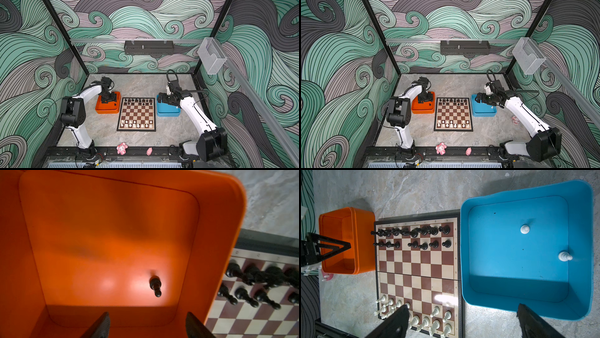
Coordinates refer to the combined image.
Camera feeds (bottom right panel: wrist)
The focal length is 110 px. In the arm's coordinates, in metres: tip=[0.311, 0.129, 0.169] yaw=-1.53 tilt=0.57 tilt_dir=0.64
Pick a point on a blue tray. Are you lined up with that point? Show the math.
Blue tray: pixel (581, 218)
Where the gripper would land: (486, 271)
Gap right in the picture ≈ 0.144 m
Gap up in the picture ≈ 0.089 m
Picture right, in the arm's axes = (cos(yaw), sin(yaw)) = (cos(-1.53), sin(-1.53)) = (0.041, -0.999)
Picture up, in the arm's axes = (-sin(yaw), cos(yaw)) = (0.999, 0.041)
Move = gap right × picture right + gap up × picture up = 0.144 × (0.041, -0.999) + 0.089 × (0.999, 0.041) = (0.095, -0.140) m
Goal = tip + move = (0.311, 0.129) + (0.095, -0.140) = (0.406, -0.011) m
Length of the move = √(0.095² + (-0.140)²) = 0.169 m
Lined up (within 0.02 m)? 0.169 ≥ 0.02, so no
